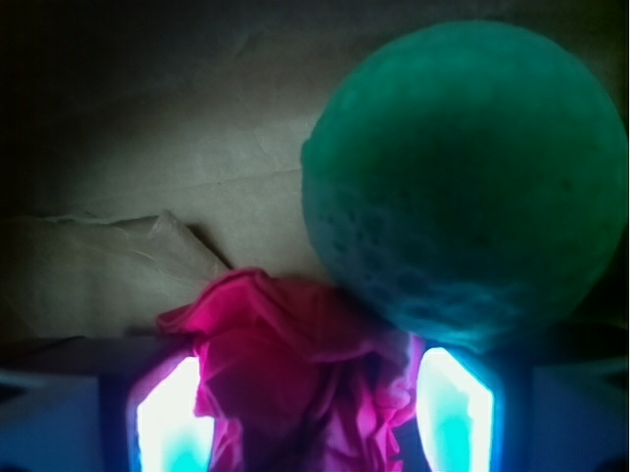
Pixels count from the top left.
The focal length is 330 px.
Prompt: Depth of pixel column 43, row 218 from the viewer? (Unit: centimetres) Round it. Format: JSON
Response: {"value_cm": 6}

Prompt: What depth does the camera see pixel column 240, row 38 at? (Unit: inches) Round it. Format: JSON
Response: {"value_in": 2}

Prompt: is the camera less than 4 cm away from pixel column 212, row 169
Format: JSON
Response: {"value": false}

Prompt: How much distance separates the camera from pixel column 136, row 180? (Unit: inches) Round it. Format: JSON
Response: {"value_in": 2}

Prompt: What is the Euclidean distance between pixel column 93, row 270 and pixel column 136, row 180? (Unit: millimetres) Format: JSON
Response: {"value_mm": 20}

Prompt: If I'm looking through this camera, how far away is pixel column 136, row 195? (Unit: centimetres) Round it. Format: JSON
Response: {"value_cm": 6}

